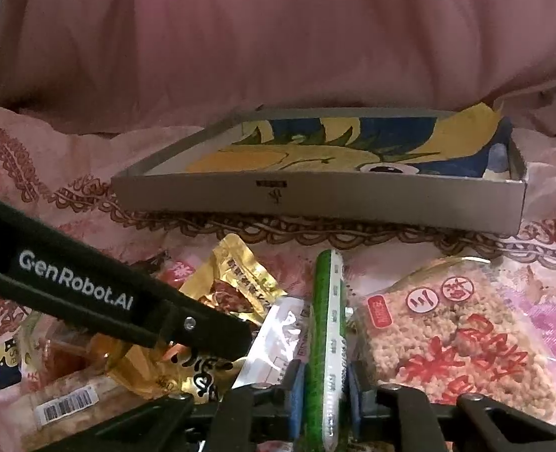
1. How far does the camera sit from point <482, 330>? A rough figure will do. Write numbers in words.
fourteen centimetres
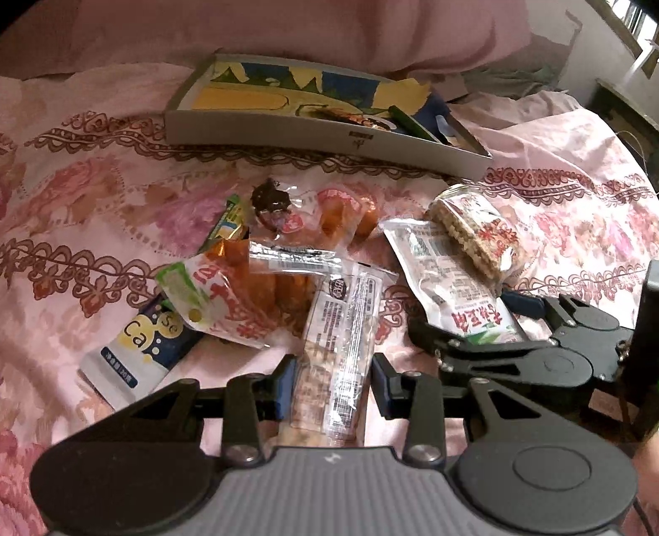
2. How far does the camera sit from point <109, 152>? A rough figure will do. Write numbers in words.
twenty-four centimetres
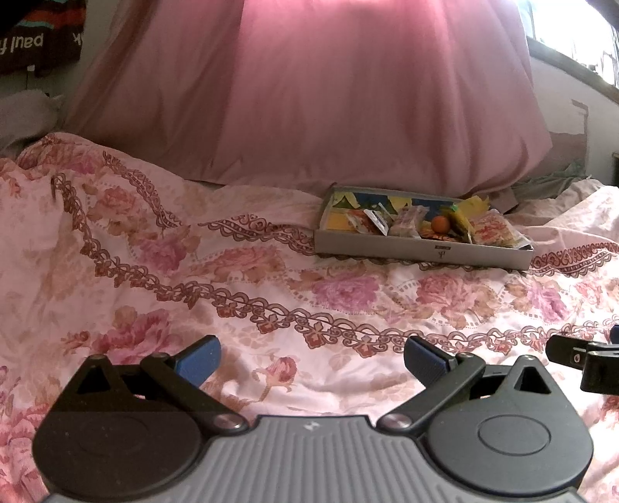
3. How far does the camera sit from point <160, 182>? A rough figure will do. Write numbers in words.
fifty-one centimetres
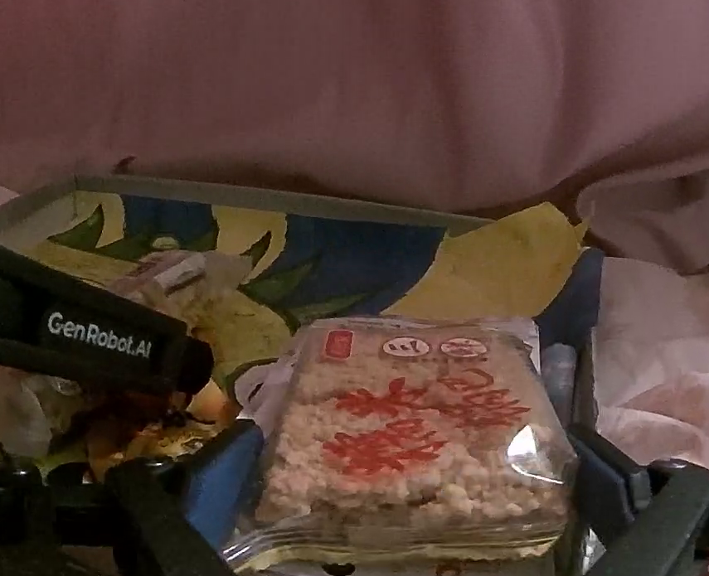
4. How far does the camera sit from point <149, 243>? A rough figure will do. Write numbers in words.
thirty-nine centimetres
